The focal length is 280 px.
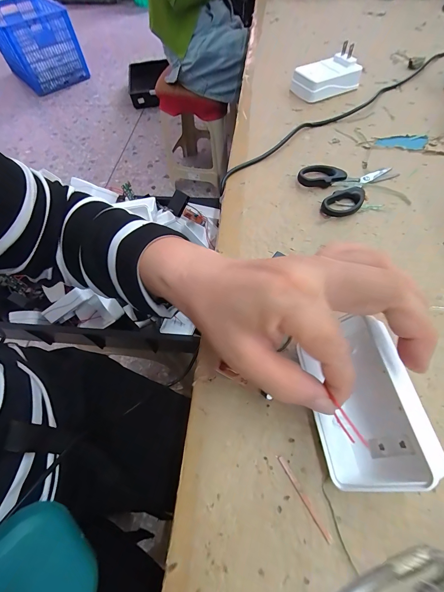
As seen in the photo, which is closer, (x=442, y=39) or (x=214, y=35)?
(x=442, y=39)

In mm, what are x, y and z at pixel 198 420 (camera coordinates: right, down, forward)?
(-16, 85, 188)

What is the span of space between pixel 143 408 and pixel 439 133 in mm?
518

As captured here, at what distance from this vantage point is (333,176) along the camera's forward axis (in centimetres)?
29.6

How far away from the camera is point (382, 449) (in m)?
0.163

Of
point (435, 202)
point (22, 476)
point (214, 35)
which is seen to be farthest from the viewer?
point (214, 35)

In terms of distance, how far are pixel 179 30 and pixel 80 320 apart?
1064 millimetres

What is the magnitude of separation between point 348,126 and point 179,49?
968 mm

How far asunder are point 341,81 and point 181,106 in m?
0.923

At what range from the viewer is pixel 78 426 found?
1.010ft

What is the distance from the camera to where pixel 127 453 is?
32.9 centimetres

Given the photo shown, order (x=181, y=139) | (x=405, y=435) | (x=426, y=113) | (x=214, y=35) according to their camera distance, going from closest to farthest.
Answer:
(x=405, y=435) < (x=426, y=113) < (x=214, y=35) < (x=181, y=139)

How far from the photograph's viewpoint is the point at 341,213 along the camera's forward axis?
0.892ft

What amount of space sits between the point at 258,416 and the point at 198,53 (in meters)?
1.243

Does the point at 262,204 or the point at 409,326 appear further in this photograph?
the point at 262,204

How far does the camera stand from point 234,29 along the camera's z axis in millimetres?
961

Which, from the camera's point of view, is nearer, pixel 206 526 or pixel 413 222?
pixel 206 526

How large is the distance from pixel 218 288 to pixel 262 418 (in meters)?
0.099

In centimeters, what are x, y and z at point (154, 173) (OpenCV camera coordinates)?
(-40.0, -72.3, 162.9)

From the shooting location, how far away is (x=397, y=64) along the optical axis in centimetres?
47.2

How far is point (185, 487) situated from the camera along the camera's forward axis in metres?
0.169

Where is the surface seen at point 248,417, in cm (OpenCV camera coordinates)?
(1.8, 8.3, 18.7)

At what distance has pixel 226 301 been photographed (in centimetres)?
14.5
